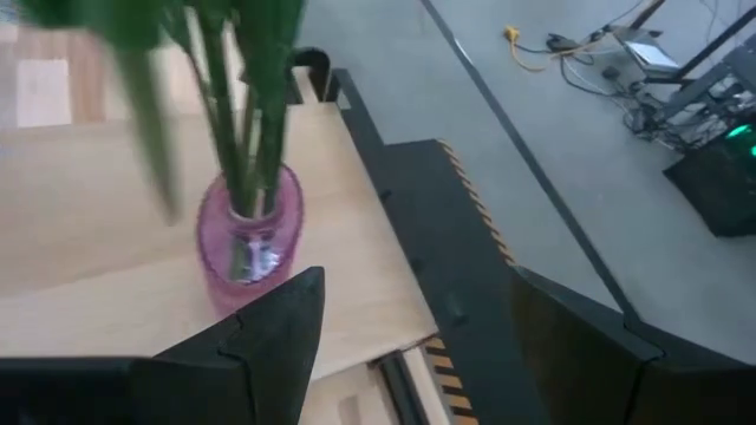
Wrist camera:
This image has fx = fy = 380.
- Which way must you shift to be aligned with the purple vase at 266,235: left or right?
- Left, judging by the image.
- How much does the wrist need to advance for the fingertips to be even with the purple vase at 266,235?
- 5.2 centimeters in the pointing direction.
